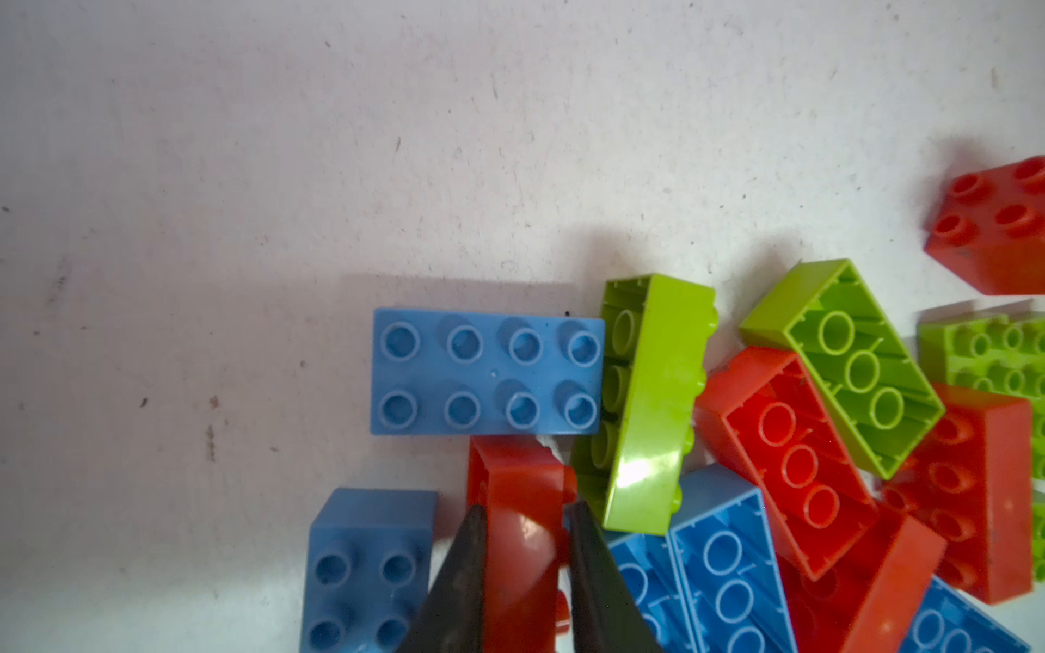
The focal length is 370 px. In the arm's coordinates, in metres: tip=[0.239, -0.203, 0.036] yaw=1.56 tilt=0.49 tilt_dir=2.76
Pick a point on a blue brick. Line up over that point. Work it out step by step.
Blue brick: at (469, 373)
Spot straight below the gripper: (522, 531)
Gap right in the image ~ -0.012 m
Gap up in the image ~ 0.038 m
Image right, in the arm's axes = (cos(yaw), sin(yaw)) = (cos(1.56), sin(1.56)) = (0.011, 1.000)
Image up, in the arm's axes = (-sin(yaw), cos(yaw)) = (-1.000, 0.011)
Move = gap right * image right + gap up * image up = -0.012 * (0.011, 1.000) + 0.038 * (-1.000, 0.011) = (-0.038, -0.012) m
Target = tip + move = (0.239, -0.203) + (-0.038, -0.012) = (0.201, -0.215) m
Length of the move = sqrt((-0.038)**2 + (-0.012)**2) = 0.040 m
Lined up before moving (within 0.02 m)? 0.040 >= 0.02, so no
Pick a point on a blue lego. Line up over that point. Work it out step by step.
Blue lego: at (952, 627)
Spot straight below the gripper: (522, 531)
Gap right in the image ~ 0.161 m
Gap up in the image ~ -0.056 m
Image right, in the arm's axes = (cos(yaw), sin(yaw)) = (cos(1.56), sin(1.56)) = (0.011, 1.000)
Image up, in the arm's axes = (-sin(yaw), cos(yaw)) = (-1.000, 0.011)
Move = gap right * image right + gap up * image up = 0.161 * (0.011, 1.000) + (-0.056) * (-1.000, 0.011) = (0.058, 0.160) m
Target = tip + move = (0.239, -0.203) + (0.058, 0.160) = (0.297, -0.043) m
Length of the move = sqrt(0.058**2 + 0.160**2) = 0.170 m
Lined up before moving (within 0.02 m)? 0.170 >= 0.02, so no
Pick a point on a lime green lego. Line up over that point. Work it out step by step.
Lime green lego: at (818, 316)
Spot straight below the gripper: (522, 531)
Gap right in the image ~ 0.098 m
Gap up in the image ~ 0.050 m
Image right, in the arm's axes = (cos(yaw), sin(yaw)) = (cos(1.56), sin(1.56)) = (0.011, 1.000)
Image up, in the arm's axes = (-sin(yaw), cos(yaw)) = (-1.000, 0.011)
Move = gap right * image right + gap up * image up = 0.098 * (0.011, 1.000) + 0.050 * (-1.000, 0.011) = (-0.049, 0.099) m
Target = tip + move = (0.239, -0.203) + (-0.049, 0.099) = (0.190, -0.104) m
Length of the move = sqrt((-0.049)**2 + 0.099**2) = 0.110 m
Lined up before moving (within 0.02 m)? 0.110 >= 0.02, so no
